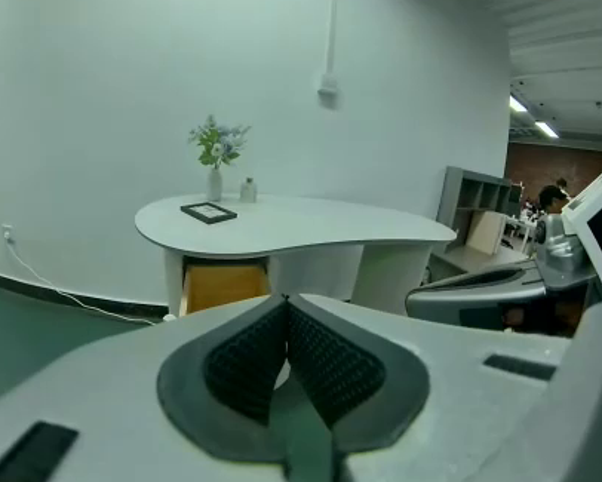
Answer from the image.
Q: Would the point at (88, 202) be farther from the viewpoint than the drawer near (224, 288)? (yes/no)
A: Yes
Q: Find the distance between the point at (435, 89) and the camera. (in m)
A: 1.108 meters
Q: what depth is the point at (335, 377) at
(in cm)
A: 8.0 centimeters
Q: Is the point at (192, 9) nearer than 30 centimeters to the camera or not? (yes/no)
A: No
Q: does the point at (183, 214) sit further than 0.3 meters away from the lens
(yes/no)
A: Yes
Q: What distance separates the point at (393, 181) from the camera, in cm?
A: 125.1 centimeters
